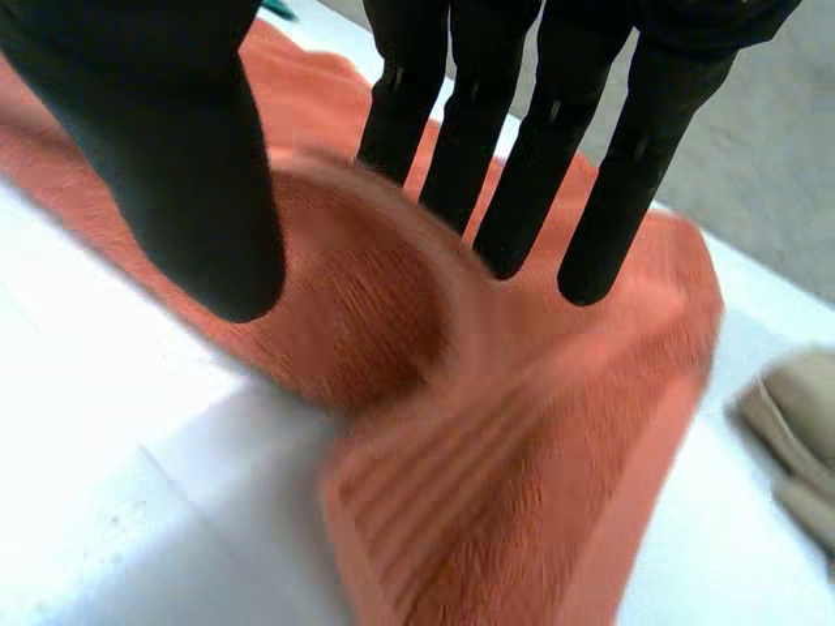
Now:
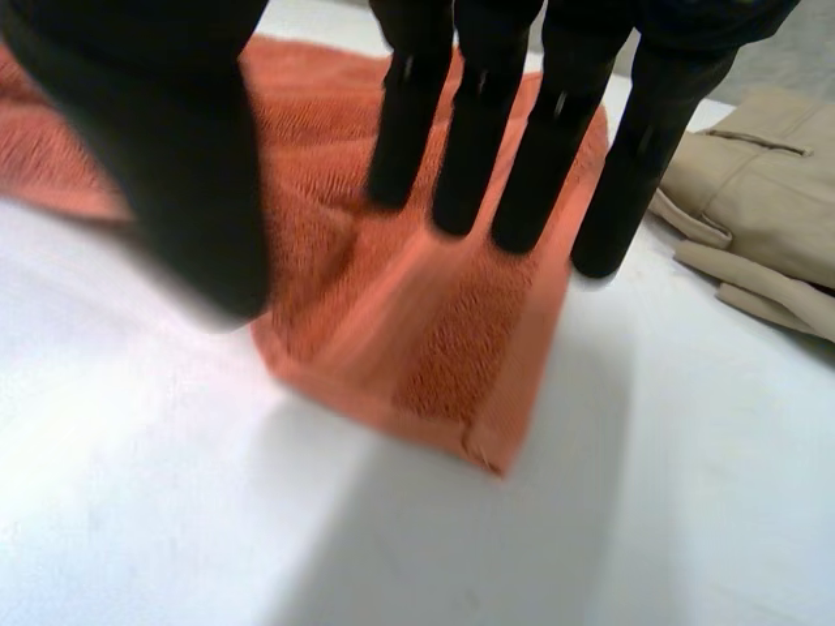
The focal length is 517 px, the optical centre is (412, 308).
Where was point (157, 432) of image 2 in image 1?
[54, 608]
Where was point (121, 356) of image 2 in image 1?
[59, 461]
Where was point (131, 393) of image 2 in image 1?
[46, 526]
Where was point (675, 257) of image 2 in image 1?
[776, 494]
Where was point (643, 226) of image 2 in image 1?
[740, 440]
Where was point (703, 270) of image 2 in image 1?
[814, 531]
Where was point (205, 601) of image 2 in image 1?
out of view
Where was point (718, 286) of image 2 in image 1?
[831, 559]
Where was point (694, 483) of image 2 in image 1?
out of view
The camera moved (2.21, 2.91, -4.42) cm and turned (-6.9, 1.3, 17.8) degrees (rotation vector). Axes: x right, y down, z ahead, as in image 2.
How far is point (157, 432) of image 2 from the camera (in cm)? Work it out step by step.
Match in image 1: (54, 608)
Lens distortion: small
Without the rotation = (54, 608) rotated by (6.9, -1.3, -17.8) degrees = (157, 623)
Shift in y = 623 - 432 = 191 px
Pixels from centre = 623 - 308 = 315 px
Depth = (focal length * move down - pixels from centre * move ahead) / shift = (517 * 2.91 - 315 * (-4.42)) / 191 = (1504.47 - (-1392.3)) / 191 = 2896.77 / 191 = 15.2 cm
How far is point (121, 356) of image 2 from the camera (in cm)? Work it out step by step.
Match in image 1: (59, 461)
Lens distortion: small
Without the rotation = (59, 461) rotated by (6.9, -1.3, -17.8) degrees = (109, 496)
Shift in y = 496 - 356 = 140 px
Pixels from centre = 496 - 308 = 188 px
Depth = (focal length * move down - pixels from centre * move ahead) / shift = (517 * 2.91 - 188 * (-4.42)) / 140 = (1504.47 - (-830.96)) / 140 = 2335.43 / 140 = 16.7 cm
